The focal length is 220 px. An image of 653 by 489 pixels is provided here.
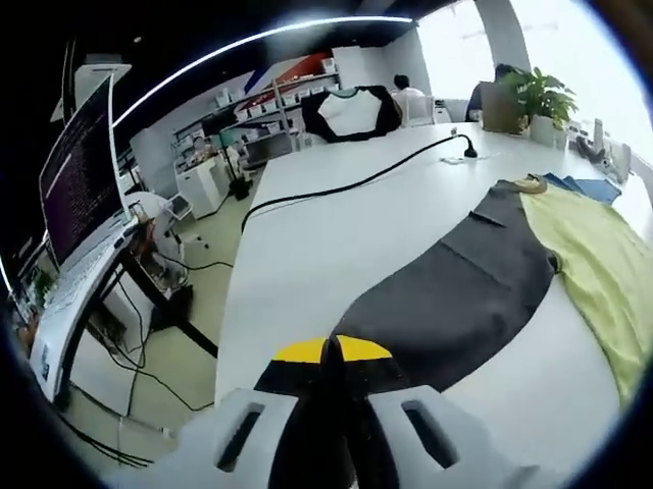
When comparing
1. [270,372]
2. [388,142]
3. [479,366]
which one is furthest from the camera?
[388,142]

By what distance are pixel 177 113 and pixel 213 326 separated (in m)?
5.523

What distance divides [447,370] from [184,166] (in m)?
6.078

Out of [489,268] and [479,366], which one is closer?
[479,366]

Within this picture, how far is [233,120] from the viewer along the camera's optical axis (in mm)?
2797

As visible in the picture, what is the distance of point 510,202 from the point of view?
232 millimetres

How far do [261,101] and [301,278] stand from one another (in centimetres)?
529.5

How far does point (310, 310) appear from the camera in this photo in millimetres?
183

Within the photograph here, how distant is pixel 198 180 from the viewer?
8.265 feet

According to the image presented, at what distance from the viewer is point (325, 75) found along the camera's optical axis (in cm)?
376.4

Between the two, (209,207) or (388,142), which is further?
(209,207)

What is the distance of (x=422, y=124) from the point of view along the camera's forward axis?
227.5 cm

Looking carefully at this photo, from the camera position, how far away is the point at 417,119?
2246 mm

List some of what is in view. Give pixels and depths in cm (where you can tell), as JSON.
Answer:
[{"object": "black cable", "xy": [348, 187]}, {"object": "garment", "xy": [480, 275], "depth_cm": 16.4}, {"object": "monitor", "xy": [82, 173]}]

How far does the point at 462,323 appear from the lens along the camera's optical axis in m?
0.134

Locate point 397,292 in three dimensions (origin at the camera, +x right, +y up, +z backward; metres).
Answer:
(0.055, -0.045, -0.178)

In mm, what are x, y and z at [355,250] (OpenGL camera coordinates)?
(24, -9, -239)

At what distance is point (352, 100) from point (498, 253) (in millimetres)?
1031
